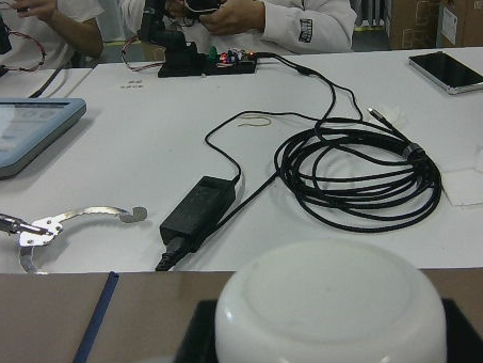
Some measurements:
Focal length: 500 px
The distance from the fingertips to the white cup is 4.9 centimetres.
